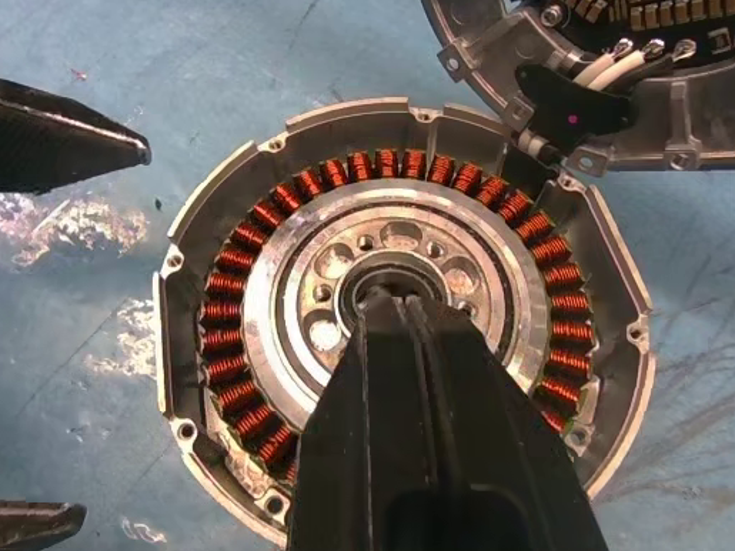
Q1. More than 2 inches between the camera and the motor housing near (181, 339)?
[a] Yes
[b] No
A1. [a] Yes

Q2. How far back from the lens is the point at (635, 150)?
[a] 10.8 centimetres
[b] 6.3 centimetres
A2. [a] 10.8 centimetres

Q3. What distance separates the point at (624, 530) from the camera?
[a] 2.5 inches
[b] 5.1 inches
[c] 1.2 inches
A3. [b] 5.1 inches

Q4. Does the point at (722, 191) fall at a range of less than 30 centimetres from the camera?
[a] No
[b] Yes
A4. [b] Yes

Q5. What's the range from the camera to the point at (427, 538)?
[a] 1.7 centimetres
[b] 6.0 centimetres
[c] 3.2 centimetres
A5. [b] 6.0 centimetres

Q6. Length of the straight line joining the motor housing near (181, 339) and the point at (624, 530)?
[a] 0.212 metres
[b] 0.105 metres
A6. [b] 0.105 metres

